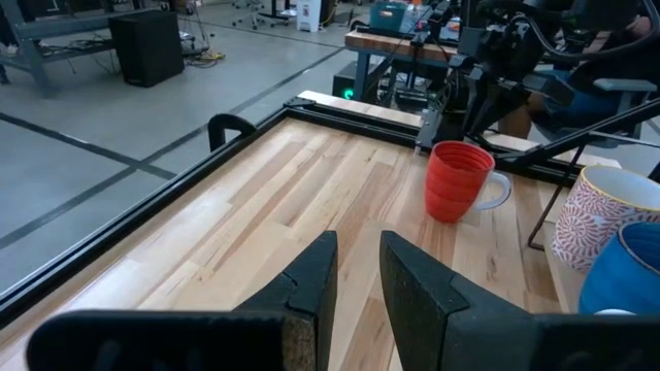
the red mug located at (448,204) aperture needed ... 116 millimetres
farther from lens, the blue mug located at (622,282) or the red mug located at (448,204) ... The red mug
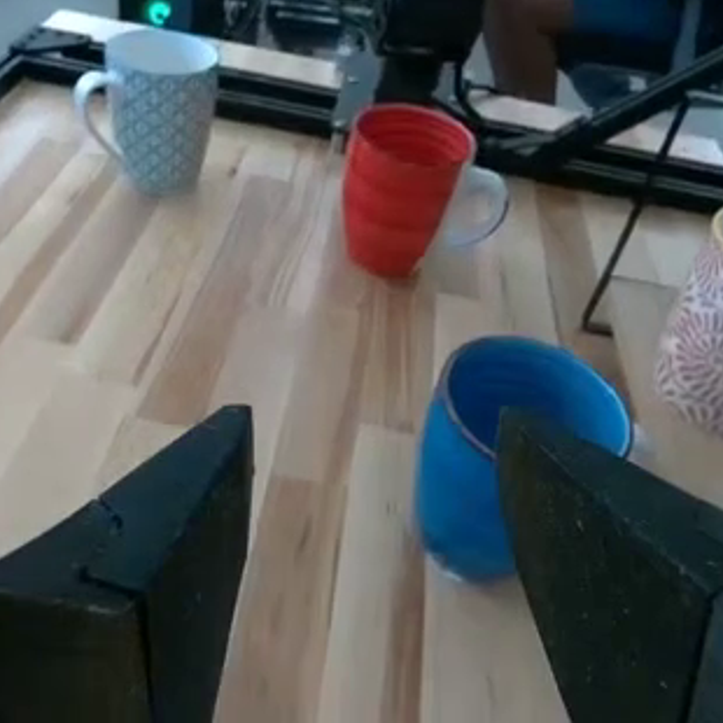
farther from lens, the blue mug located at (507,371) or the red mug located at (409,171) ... The red mug
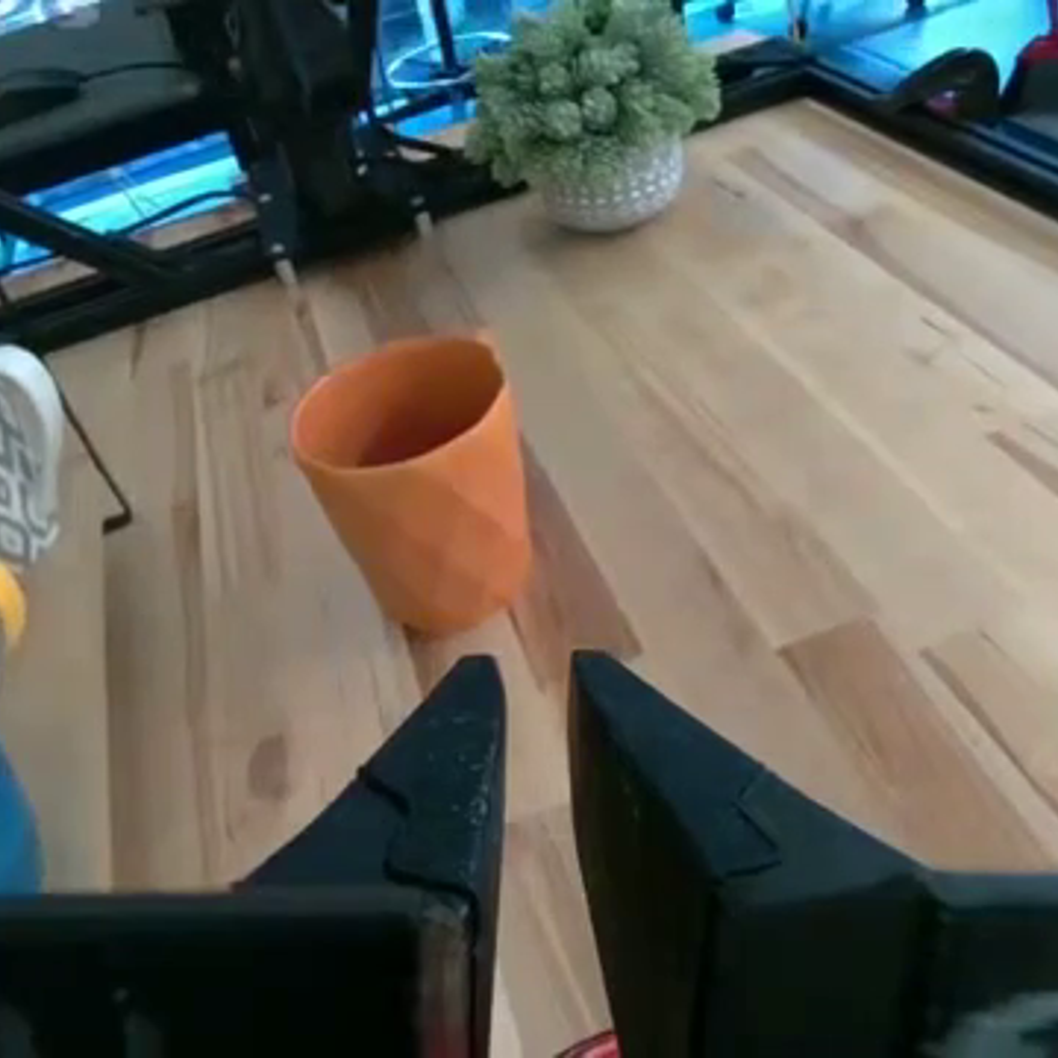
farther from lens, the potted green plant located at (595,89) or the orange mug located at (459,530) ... The potted green plant
